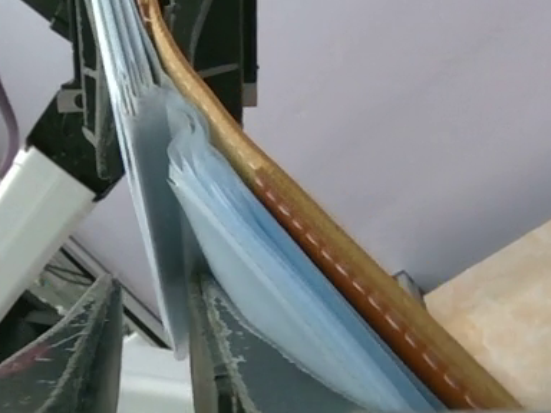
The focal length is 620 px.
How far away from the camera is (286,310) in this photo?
112 mm

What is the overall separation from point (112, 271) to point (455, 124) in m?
0.438

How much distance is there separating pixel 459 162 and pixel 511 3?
16.8 centimetres

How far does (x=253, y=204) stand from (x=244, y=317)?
0.072 feet

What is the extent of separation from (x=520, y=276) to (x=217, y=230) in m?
0.579

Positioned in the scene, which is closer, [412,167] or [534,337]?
[534,337]

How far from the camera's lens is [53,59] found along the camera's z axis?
649mm

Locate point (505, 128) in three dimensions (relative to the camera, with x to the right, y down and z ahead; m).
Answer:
(0.236, -0.082, 0.691)

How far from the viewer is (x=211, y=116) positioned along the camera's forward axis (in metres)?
0.115

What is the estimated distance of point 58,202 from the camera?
1.198ft

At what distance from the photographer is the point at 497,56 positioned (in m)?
0.658

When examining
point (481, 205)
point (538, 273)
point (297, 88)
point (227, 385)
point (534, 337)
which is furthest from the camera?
point (481, 205)

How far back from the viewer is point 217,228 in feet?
0.382

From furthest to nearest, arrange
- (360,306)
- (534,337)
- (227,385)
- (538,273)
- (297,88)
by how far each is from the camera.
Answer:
(297,88) > (538,273) > (534,337) > (360,306) > (227,385)

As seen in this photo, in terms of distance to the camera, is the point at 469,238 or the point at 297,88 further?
the point at 469,238

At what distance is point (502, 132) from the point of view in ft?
2.275

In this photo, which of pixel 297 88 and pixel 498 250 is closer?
pixel 297 88

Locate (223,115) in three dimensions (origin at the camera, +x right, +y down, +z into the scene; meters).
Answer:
(-0.010, -0.017, 0.116)

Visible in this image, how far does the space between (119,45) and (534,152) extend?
2.137ft

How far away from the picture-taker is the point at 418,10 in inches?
25.20

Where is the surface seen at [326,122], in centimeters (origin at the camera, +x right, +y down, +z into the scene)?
(5.3, -9.2, 69.6)

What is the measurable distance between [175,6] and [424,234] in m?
0.604

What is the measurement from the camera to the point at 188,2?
0.191 metres
